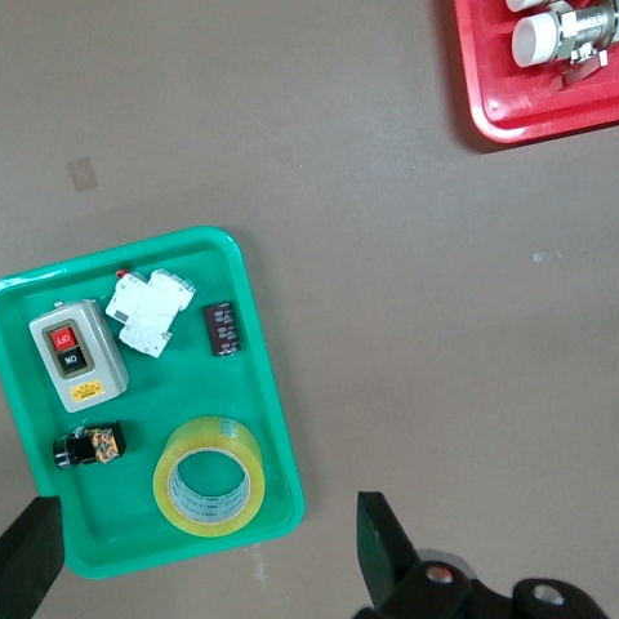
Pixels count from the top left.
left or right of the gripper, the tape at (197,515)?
Left.
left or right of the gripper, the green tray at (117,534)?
Left.
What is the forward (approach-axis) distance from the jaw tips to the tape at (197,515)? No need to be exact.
33 cm.
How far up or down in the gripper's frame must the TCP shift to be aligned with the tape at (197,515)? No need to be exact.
Down 17 cm.
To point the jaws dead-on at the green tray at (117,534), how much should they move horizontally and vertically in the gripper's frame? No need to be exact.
Left 13 cm; down 22 cm.
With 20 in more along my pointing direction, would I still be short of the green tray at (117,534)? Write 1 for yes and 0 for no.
0
